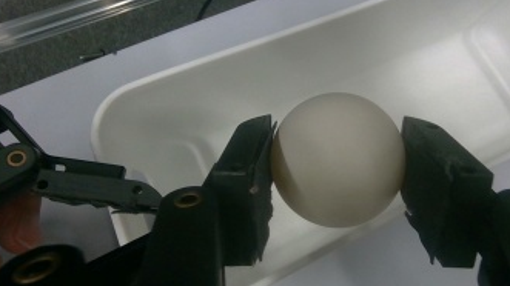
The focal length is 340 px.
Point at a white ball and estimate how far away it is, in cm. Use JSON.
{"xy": [338, 152], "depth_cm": 8.6}
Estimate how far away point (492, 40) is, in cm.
26.1
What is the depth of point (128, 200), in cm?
11.1
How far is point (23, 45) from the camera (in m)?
0.946
